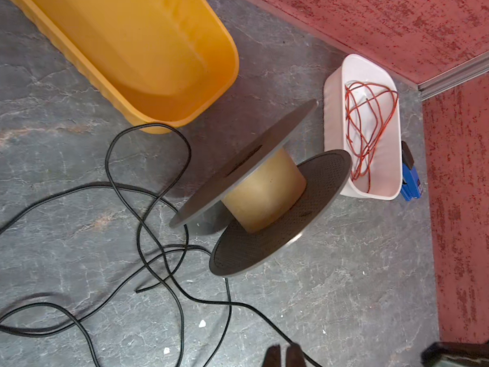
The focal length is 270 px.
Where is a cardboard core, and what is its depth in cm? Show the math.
Position in the image: (270, 190)
Endpoints: (237, 219), (297, 167)
Span in the image = sqrt((297 - 237)^2 + (219 - 167)^2) = 79 px
Physical span: about 7.5 cm
Depth = focal length * physical span / span in the image = 270 * 7.5 / 79 = 25.6 cm
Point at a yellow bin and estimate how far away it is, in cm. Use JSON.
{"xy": [130, 22], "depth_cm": 34.4}
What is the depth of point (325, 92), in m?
0.519
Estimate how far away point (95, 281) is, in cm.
29.9
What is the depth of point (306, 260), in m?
0.467
